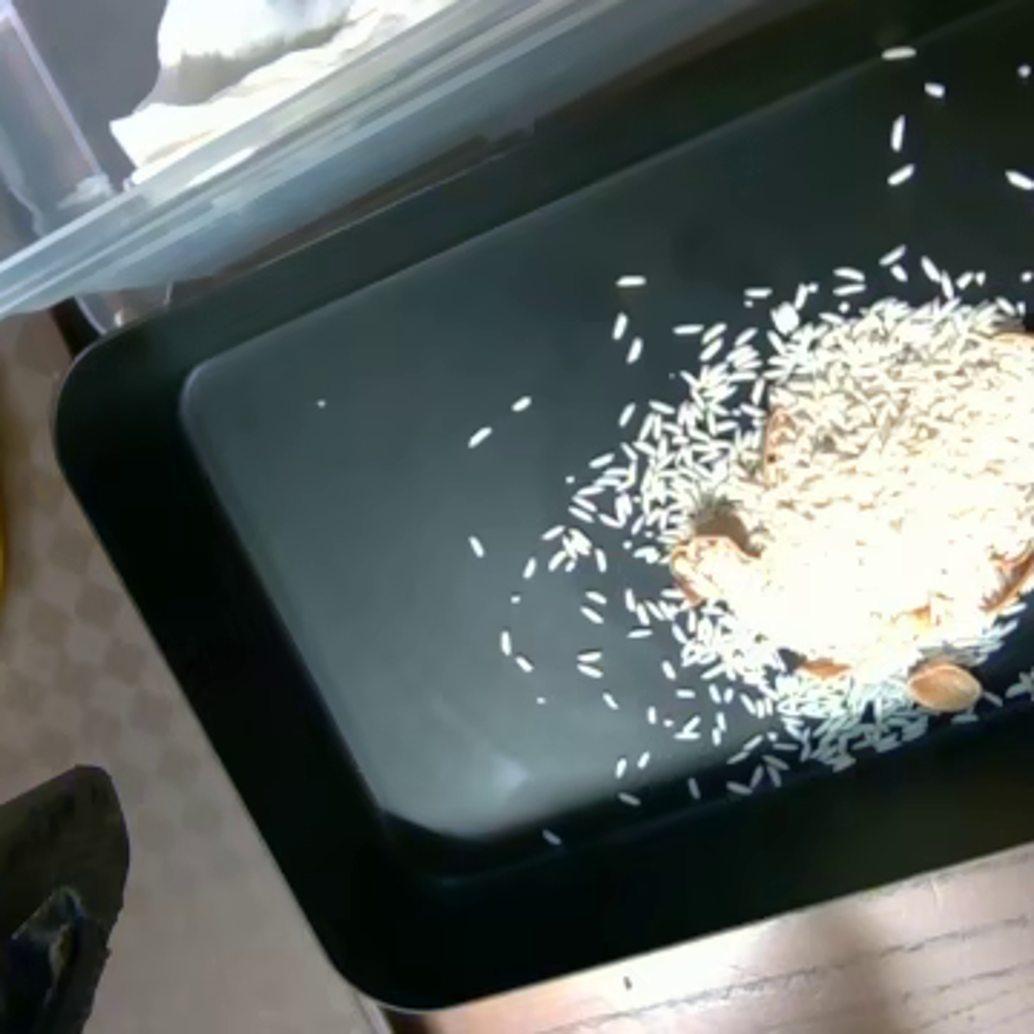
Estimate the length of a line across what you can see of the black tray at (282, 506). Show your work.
Actual span ≈ 19.9 cm
Opposite edges: (643, 83), (875, 883)
Apparent span = √((875 − 643)² + (883 − 83)²) = 833 px
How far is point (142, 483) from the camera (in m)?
0.23
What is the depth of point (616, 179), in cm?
22.4
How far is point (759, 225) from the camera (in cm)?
22.3
